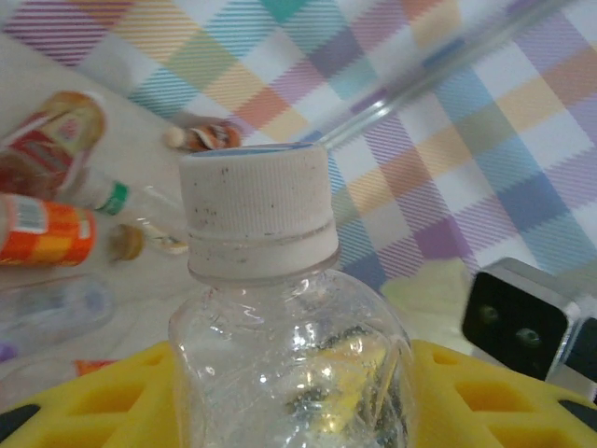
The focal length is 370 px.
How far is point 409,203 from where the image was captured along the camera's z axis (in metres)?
0.789

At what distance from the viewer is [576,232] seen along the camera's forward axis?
0.637 metres

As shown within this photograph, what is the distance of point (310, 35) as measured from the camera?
1.997 ft

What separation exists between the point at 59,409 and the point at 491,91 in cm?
86.9

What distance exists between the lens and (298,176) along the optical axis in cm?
8.0

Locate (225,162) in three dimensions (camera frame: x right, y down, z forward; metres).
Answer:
(-0.014, -0.013, 0.077)

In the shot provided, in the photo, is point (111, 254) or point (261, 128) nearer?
point (111, 254)

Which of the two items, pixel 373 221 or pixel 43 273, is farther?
pixel 373 221

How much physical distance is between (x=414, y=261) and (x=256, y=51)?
50.6cm

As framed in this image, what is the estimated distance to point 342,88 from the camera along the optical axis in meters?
0.758

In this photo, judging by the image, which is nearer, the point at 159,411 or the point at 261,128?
the point at 159,411

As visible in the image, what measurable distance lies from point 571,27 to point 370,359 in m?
0.895

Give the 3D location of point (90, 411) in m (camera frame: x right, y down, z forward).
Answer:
(-0.038, 0.035, 0.068)

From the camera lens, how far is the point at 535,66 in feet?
2.330

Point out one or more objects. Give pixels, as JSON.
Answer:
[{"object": "clear plastic bottle", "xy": [281, 318]}]

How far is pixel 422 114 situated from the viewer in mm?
806

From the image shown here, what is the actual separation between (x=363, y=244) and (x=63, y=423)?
0.793m

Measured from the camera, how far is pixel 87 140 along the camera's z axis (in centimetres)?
38.4
